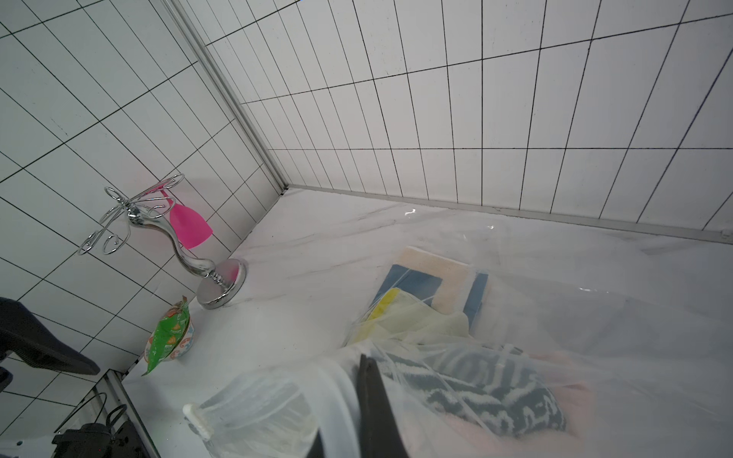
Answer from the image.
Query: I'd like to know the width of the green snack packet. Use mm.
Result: About 58 mm.
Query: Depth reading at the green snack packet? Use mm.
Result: About 548 mm.
